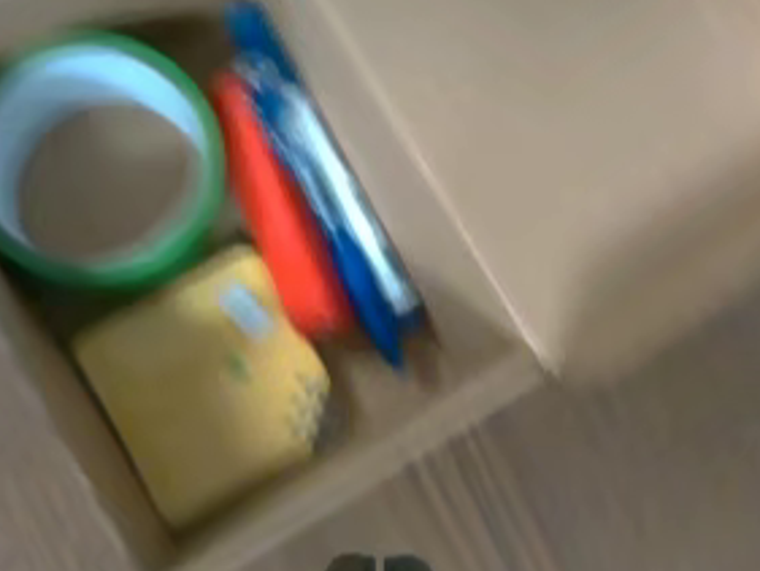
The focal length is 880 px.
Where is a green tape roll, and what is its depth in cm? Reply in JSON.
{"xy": [101, 69], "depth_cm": 33.1}
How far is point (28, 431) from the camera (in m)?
0.341
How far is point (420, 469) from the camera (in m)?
0.360
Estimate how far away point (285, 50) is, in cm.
34.8
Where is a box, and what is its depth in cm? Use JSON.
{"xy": [618, 85], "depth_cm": 29.2}
